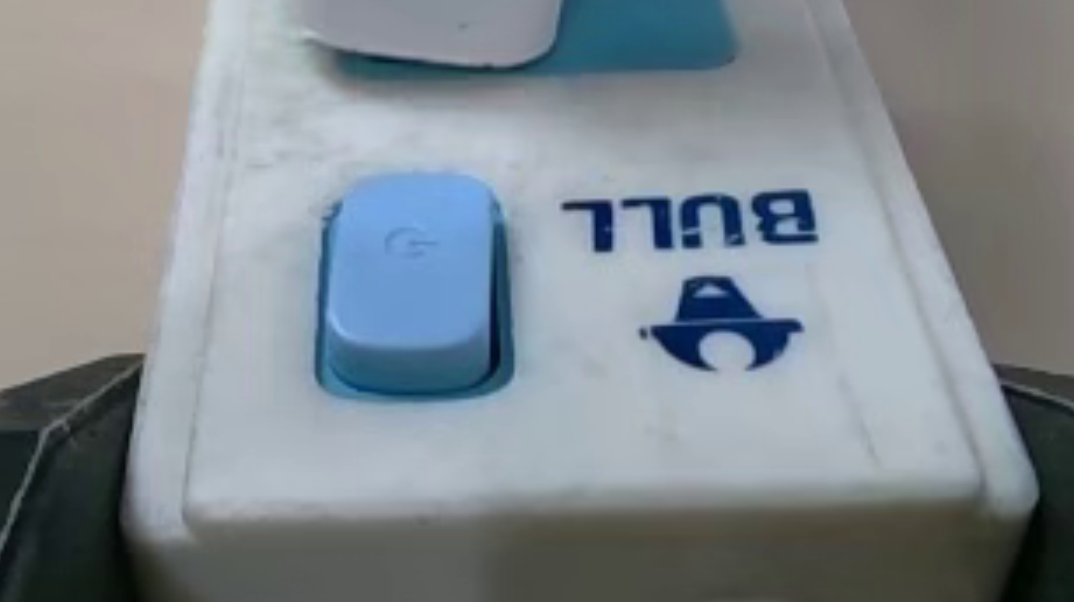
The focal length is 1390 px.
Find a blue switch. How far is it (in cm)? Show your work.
Location: (411, 271)
Edge pixels: (323, 283), (498, 283)
Apparent span = 498 − 323 = 175 px
Actual span ≈ 1.1 cm
Depth = focal length × actual span ÷ apparent span = 1390 × 1.1 ÷ 175 = 8.7 cm
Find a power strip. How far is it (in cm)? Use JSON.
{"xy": [722, 449], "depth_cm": 8.1}
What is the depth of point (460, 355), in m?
0.083
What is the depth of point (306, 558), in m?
0.079
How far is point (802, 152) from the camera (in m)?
0.099
